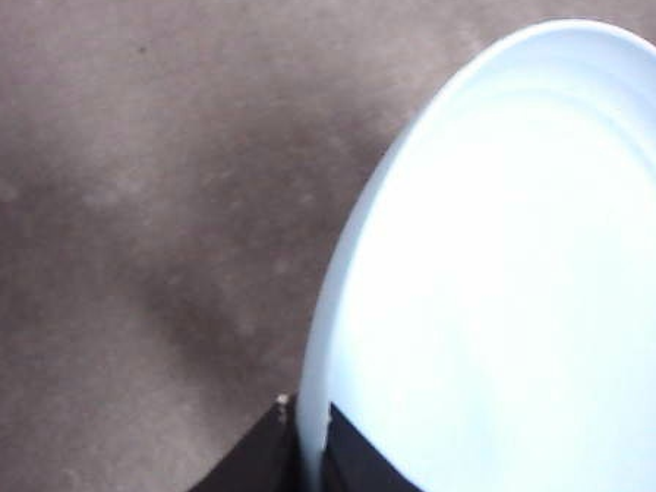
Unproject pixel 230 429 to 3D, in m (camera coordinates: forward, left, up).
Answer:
(0.307, 0.046, -0.087)

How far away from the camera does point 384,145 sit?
0.400 m

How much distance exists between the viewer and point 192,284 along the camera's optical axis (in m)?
0.331

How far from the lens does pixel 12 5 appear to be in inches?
14.32

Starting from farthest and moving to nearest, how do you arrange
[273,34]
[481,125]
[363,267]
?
1. [273,34]
2. [481,125]
3. [363,267]

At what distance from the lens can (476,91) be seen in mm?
169

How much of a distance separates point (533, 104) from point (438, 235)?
0.048m

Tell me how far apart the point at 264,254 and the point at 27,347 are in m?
0.123

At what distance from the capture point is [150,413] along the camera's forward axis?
0.988ft

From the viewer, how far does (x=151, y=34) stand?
38.2cm

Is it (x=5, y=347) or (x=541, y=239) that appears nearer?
(x=541, y=239)

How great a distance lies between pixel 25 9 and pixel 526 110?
0.297 meters

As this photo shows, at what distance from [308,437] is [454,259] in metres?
0.077

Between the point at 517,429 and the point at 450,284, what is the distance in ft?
0.158

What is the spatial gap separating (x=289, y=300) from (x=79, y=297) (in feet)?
0.336

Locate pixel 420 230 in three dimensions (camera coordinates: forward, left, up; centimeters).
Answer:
(16.5, -2.3, 0.4)

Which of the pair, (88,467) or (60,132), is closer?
(88,467)

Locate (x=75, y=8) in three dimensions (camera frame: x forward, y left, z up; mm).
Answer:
(374, 140, 132)

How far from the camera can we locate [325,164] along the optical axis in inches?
15.06

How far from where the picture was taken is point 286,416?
118 millimetres

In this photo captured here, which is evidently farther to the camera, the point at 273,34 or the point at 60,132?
the point at 273,34

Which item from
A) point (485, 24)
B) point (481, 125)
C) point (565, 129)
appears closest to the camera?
point (481, 125)

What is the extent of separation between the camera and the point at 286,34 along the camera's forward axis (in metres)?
0.410
